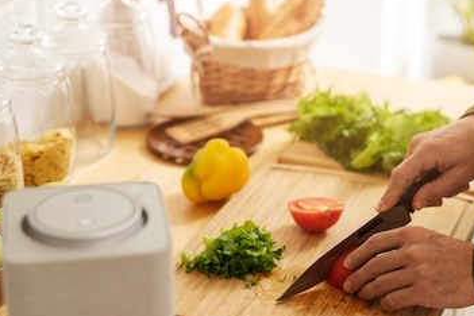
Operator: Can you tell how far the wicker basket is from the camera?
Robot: That's 2.59 m.
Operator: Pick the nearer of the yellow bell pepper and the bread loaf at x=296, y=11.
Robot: Should be the yellow bell pepper.
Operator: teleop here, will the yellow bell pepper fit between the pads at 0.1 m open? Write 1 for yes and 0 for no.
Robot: 1
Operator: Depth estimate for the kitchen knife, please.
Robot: Depth: 2.08 m.
